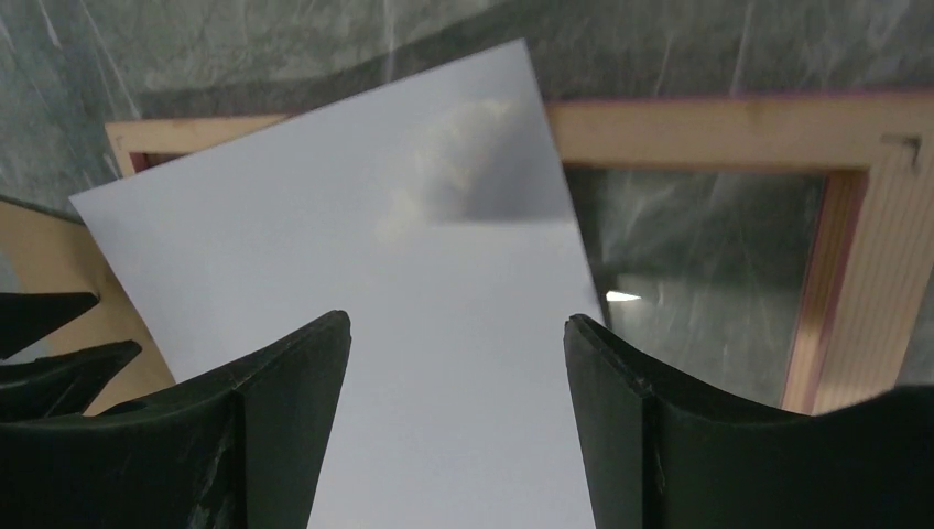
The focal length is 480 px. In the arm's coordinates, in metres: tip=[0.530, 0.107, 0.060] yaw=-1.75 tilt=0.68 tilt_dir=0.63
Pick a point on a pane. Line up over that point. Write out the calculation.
Pane: at (698, 237)
Where the gripper would land: (507, 281)
Offset right in the picture ≈ 0.059 m
Offset up in the picture ≈ 0.025 m
Picture right, in the arm's axes = (cos(yaw), sin(yaw)) = (cos(-1.75), sin(-1.75)) = (-0.178, -0.984)
Picture up, in the arm's axes = (-sin(yaw), cos(yaw)) = (0.984, -0.178)
Move = offset right · picture right + offset up · picture up = 0.059 · (-0.178, -0.984) + 0.025 · (0.984, -0.178) = (0.014, -0.063) m
Target = tip + move = (0.530, 0.107) + (0.014, -0.063) = (0.544, 0.044) m
Length of the move = √(0.014² + (-0.063)²) = 0.065 m
Lined up already (within 0.02 m)? 0.065 ≥ 0.02, so no
